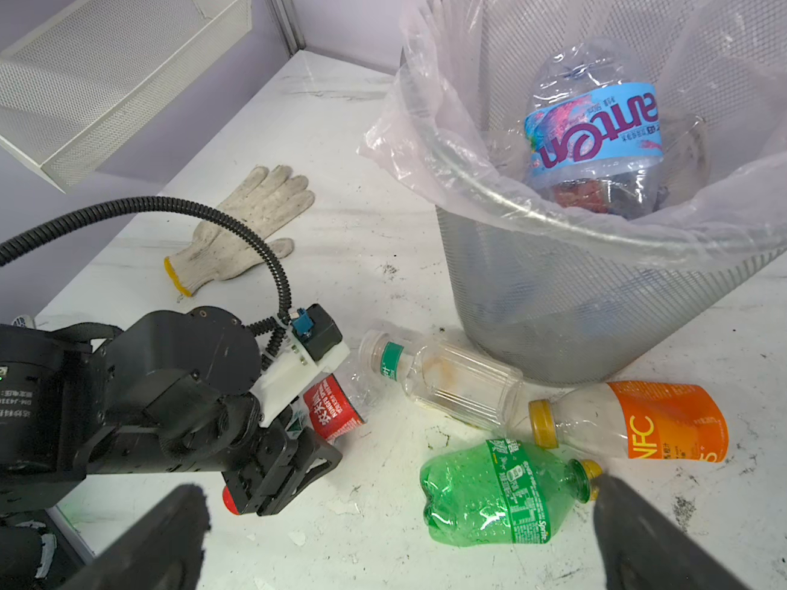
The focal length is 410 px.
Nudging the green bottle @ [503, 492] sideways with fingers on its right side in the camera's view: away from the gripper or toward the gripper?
toward the gripper
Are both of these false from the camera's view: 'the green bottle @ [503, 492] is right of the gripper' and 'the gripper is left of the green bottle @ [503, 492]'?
no
